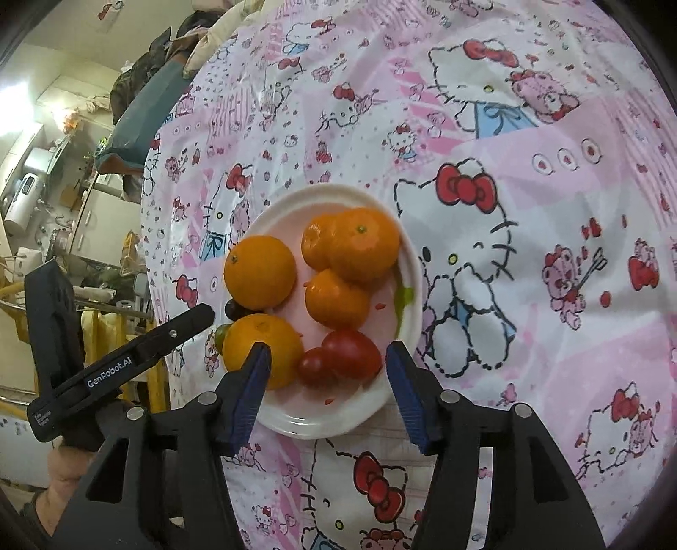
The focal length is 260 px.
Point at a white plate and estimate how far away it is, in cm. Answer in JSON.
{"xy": [292, 411], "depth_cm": 18.3}
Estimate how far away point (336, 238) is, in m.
0.150
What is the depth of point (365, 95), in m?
0.210
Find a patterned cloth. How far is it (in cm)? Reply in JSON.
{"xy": [513, 132], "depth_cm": 12.3}
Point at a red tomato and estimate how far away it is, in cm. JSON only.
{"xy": [358, 354], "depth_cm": 15.2}
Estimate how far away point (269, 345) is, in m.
0.180
